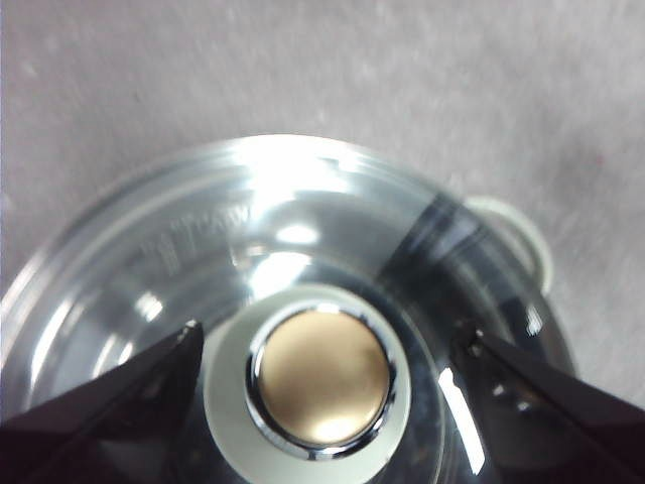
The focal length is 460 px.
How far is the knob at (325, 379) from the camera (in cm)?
13.4
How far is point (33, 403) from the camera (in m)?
0.180
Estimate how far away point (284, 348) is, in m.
0.137
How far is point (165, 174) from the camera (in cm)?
21.8
